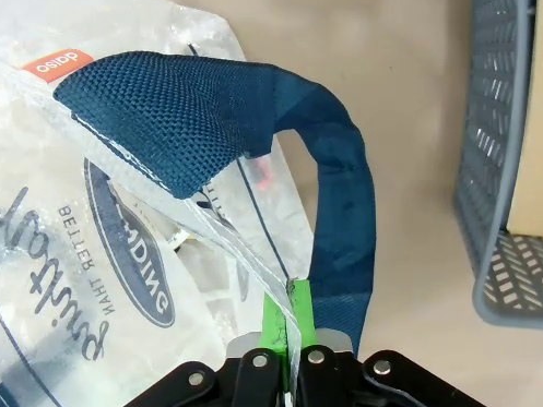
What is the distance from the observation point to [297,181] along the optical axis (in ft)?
1.08

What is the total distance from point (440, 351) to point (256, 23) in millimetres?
337

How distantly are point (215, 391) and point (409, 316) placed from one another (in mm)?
281

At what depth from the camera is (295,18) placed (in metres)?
0.31

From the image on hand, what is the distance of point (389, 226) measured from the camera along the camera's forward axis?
1.058 ft

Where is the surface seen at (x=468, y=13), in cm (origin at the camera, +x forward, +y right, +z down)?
(26.0, 15.3, -14.8)

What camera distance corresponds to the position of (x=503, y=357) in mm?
313

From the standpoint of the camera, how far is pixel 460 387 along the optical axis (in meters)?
0.33

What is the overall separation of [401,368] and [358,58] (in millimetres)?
259

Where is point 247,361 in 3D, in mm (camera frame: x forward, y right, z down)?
(103, -6, 43)

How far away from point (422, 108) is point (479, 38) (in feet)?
0.24

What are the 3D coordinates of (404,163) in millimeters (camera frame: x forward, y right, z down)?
(306, 106, -33)

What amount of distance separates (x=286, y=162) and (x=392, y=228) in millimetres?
104

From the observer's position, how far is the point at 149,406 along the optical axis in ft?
0.28

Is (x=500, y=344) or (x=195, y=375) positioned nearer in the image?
(x=195, y=375)

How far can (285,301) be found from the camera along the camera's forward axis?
0.13m

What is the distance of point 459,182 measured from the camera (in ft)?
0.94

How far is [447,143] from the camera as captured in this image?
0.29 metres

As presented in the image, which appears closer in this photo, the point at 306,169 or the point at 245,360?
the point at 245,360

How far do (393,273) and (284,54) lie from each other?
0.679ft
